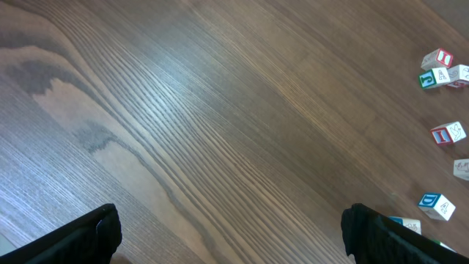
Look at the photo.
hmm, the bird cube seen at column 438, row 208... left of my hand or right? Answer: Right
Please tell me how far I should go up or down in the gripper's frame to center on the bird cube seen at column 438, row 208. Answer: Down: 196 millimetres
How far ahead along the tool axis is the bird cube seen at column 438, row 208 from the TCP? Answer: 208 millimetres
